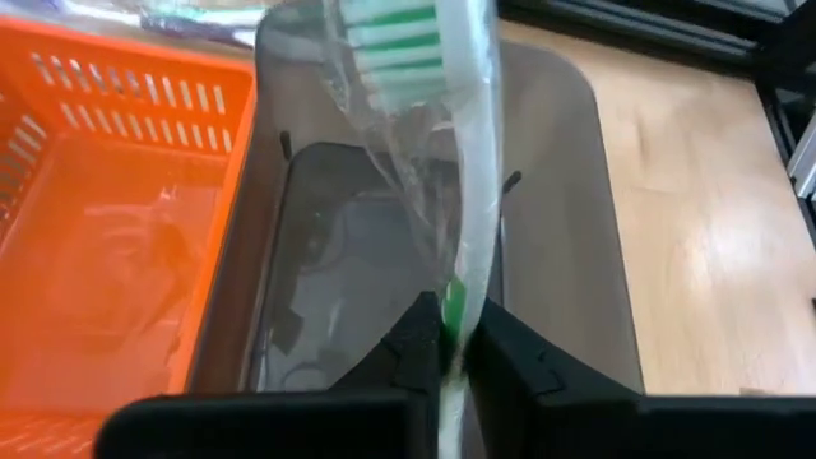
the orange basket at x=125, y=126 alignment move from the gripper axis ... left: 14.6 centimetres; up: 3.7 centimetres
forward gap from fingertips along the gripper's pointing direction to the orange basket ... 10.3 centimetres
